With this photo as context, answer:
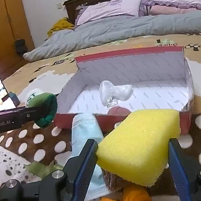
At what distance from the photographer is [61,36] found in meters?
1.439

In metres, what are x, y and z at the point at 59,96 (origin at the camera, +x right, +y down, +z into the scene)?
(-0.095, -0.009, 0.378)

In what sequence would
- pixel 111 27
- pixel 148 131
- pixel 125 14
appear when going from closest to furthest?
pixel 148 131, pixel 111 27, pixel 125 14

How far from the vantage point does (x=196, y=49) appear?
54.9 cm

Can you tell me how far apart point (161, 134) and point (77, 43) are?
1.100 m

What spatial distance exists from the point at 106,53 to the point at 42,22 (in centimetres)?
266.3

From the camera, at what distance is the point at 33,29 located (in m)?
2.633

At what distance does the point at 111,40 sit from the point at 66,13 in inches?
67.30

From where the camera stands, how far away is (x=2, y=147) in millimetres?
360

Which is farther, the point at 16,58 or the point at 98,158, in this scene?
the point at 16,58

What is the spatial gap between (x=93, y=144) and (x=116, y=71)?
12.38 inches

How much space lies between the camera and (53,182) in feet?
0.239

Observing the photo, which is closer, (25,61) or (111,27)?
(111,27)

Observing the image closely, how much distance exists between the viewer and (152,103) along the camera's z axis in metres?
0.320

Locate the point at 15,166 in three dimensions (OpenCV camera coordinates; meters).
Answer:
(-0.184, 0.134, 0.295)

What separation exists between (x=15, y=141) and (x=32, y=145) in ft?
0.222

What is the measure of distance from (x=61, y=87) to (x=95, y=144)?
0.454m

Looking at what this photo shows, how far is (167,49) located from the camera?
0.313 m

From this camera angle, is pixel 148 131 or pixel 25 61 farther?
pixel 25 61

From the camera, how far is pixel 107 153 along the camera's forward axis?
11.1 centimetres

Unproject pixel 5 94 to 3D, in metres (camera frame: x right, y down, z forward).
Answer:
(-0.325, -0.019, 0.492)

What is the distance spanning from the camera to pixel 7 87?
2.815 feet

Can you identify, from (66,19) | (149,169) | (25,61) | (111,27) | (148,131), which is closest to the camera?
(149,169)
